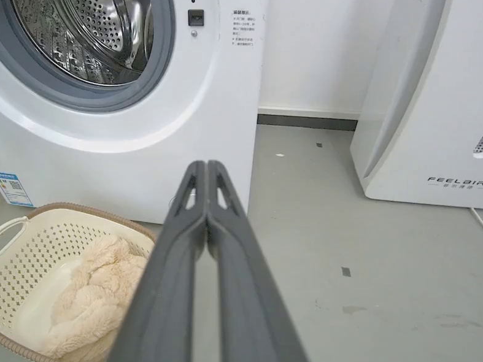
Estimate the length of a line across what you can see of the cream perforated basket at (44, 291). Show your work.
True size: about 26.0 cm
Edge pixels: (18, 353), (82, 206)
Apparent size = sqrt((82 - 18)^2 + (353 - 206)^2) = 160 px
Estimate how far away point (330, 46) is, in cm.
86.7
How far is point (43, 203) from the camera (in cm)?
73.9
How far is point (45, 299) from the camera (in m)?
0.59
